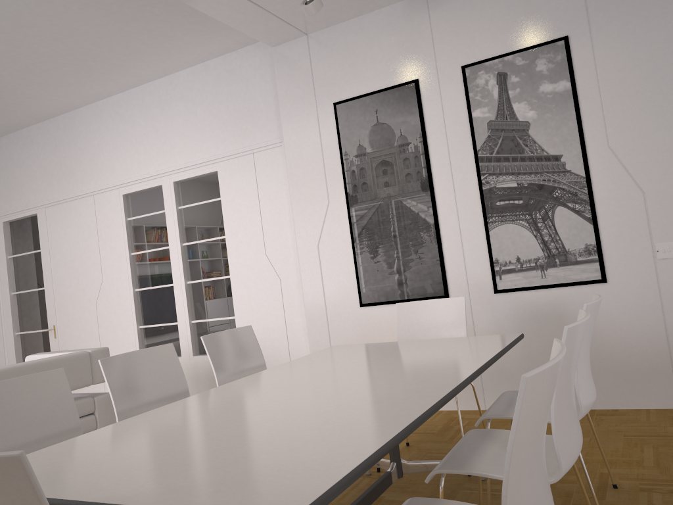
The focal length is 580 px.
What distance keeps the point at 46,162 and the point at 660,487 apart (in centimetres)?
702

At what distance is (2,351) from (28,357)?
331cm

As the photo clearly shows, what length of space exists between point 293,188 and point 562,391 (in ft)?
12.2

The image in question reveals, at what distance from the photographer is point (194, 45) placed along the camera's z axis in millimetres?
5512

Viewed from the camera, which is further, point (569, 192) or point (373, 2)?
point (373, 2)

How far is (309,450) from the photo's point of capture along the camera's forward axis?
1.53 m

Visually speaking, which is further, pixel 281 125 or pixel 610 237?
pixel 281 125

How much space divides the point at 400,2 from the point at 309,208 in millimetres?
1878

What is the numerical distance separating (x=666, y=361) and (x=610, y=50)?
215 centimetres

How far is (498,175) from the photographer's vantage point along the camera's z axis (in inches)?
173

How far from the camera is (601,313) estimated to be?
4088 mm

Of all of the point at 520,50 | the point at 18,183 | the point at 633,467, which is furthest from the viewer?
the point at 18,183

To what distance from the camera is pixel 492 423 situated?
4.10 m

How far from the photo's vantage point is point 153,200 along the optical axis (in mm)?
6352

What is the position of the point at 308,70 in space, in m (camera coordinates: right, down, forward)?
(-0.25, -1.51, 5.19)

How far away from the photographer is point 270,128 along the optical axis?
18.3ft

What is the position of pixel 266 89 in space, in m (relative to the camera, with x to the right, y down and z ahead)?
(-0.67, -1.44, 5.59)

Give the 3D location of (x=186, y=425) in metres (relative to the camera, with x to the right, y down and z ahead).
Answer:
(-0.52, 0.64, 2.02)

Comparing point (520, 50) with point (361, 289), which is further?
point (361, 289)

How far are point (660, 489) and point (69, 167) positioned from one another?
660 centimetres

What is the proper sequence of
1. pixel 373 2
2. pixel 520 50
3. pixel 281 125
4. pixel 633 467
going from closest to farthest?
1. pixel 633 467
2. pixel 520 50
3. pixel 373 2
4. pixel 281 125

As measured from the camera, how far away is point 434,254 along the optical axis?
183 inches

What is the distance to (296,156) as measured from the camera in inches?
207
